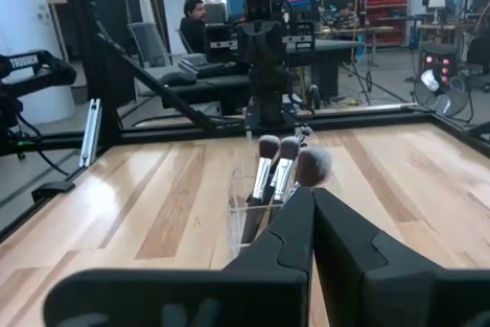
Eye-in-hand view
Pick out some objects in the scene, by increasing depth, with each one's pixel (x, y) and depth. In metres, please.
- makeup brush: [269, 144], 0.354 m
- black fan: [438, 87], 3.253 m

